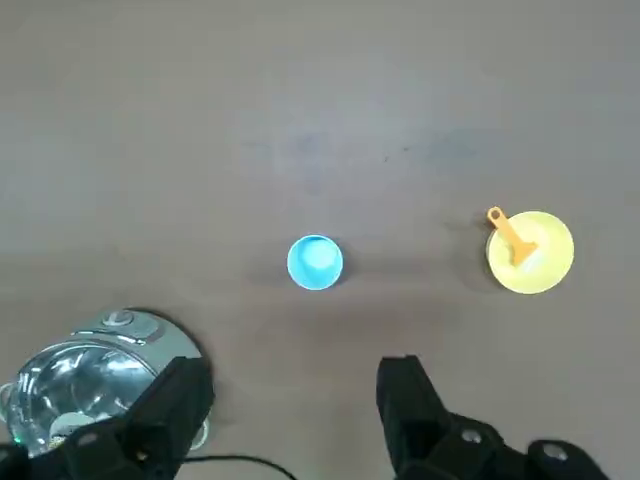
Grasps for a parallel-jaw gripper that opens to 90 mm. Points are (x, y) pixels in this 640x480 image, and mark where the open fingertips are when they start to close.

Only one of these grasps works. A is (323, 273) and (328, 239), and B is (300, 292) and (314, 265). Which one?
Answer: B

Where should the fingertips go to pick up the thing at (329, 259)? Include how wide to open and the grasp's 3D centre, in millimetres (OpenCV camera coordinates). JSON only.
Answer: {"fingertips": [[291, 244], [344, 267]], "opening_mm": 90, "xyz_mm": [-8, 18, 604]}

